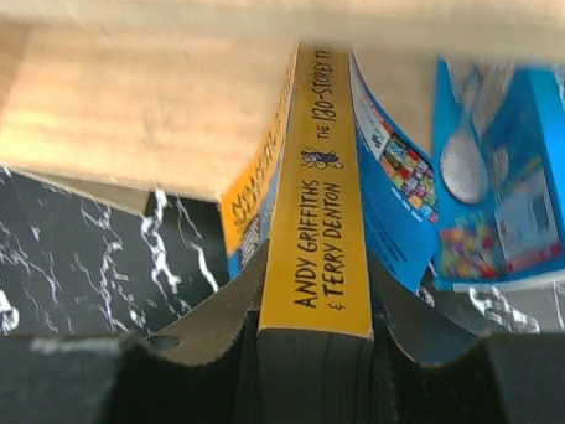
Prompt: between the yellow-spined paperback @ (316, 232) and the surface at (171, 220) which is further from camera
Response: The surface at (171, 220) lies farther out.

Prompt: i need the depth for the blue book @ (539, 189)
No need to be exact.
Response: Maybe 6 inches.

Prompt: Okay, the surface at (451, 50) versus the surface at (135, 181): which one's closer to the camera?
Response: The nearer one is the surface at (451, 50).

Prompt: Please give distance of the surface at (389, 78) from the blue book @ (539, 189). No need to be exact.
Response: Best guess: 6 inches.

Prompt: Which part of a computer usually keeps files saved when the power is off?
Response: The storage drive

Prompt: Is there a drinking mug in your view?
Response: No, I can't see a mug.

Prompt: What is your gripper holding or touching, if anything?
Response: A book with a yellow spine

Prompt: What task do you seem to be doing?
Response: I seem to be putting a book onto a wooden shelf or taking it off.

